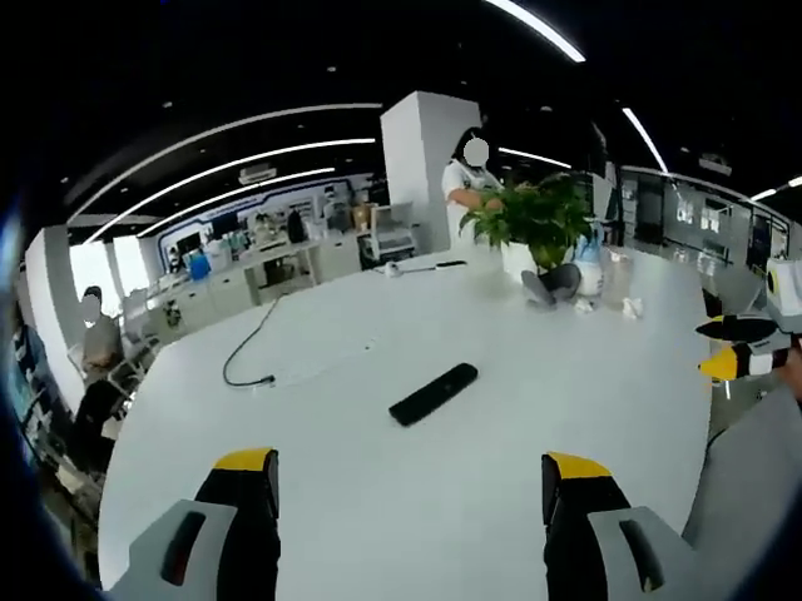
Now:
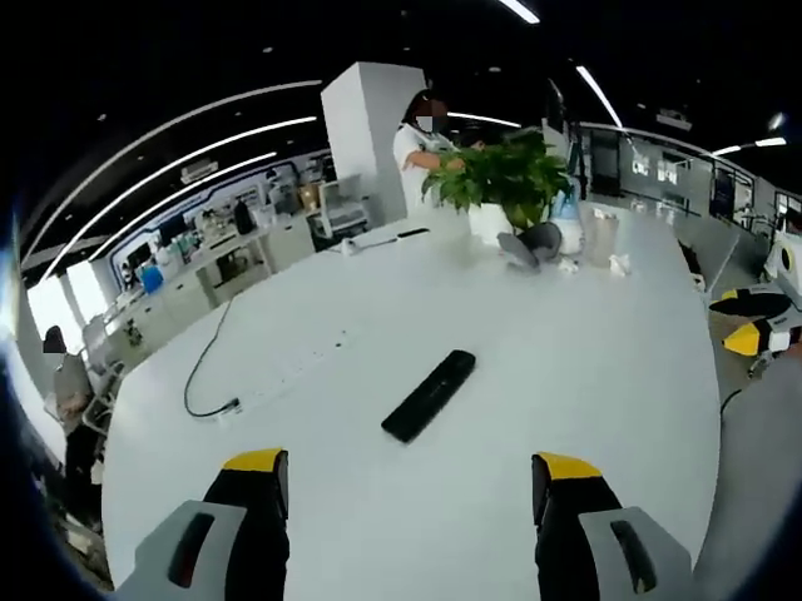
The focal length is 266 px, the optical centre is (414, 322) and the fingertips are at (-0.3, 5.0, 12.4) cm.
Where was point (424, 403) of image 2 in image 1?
[428, 399]
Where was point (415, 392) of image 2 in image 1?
[422, 389]
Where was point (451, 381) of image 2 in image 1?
[454, 386]
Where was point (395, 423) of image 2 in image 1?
[400, 411]
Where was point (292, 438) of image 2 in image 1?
[309, 417]
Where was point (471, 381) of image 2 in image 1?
[472, 388]
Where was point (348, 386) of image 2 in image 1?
[368, 380]
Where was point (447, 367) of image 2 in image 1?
[453, 375]
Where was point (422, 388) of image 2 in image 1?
[429, 387]
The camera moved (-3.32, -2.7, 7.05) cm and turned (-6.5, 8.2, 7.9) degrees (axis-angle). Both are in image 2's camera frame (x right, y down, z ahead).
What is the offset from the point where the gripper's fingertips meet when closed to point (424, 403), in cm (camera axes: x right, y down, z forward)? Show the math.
In image 1: (428, 399)
Lens distortion: small
Without the rotation = (428, 399) rotated by (6.5, -8.2, -7.9) degrees = (398, 367)
Disparity in y = 367 - 403 = -36 px
Pixels from centre = 367 - 322 = 45 px
Depth = (focal length * move down - pixels from centre * move ahead) / disparity = (266 * (-2.7) - 45 * 7.05) / (-36) = (-718.2 - 317.25) / (-36) = -1035.45 / (-36) = 28.8 cm
Right of the camera ≈ 1.1 cm
Down from the camera ≈ 9.2 cm
From the fingertips = (right, down, depth) - fingertips = (1.1, 9.2, 28.8) - (-0.3, 5.0, 12.4) = (1.4, 4.2, 16.4) cm
Would the fingertips close on that exact spot? no
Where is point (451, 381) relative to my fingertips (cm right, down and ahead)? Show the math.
In image 1: (454, 386)
Lens distortion: small
Without the rotation = (454, 386) rotated by (6.5, -8.2, -7.9) degrees = (421, 351)
Disparity in x = 421 - 451 = -30 px
Pixels from centre = 421 - 414 = 7 px
Depth = (focal length * move right - pixels from centre * move ahead) / disparity = (266 * (-3.32) - 7 * 7.05) / (-30) = (-883.12 - 49.35) / (-30) = -932.47 / (-30) = 31.1 cm
Right of the camera ≈ 4.4 cm
Down from the camera ≈ 7.1 cm
From the fingertips = (right, down, depth) - fingertips = (4.4, 7.1, 31.1) - (-0.3, 5.0, 12.4) = (4.7, 2.1, 18.7) cm
Would the fingertips close on that exact spot? no
